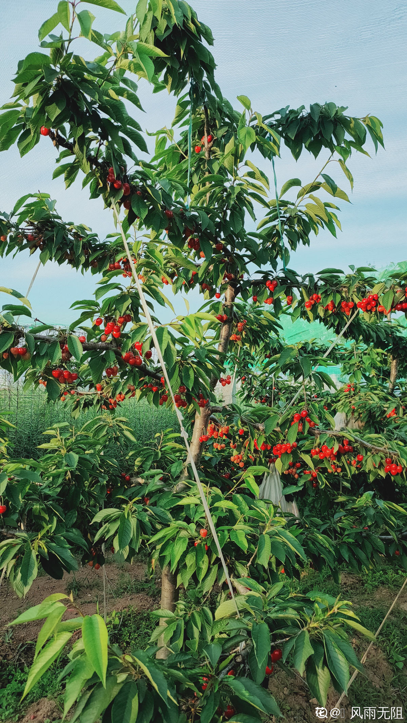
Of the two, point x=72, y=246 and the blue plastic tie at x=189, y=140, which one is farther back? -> It's point x=72, y=246.
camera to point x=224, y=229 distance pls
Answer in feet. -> Looks like 5.0 ft.
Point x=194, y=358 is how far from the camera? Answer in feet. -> That's 4.5 ft.
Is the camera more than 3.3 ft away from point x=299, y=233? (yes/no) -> yes
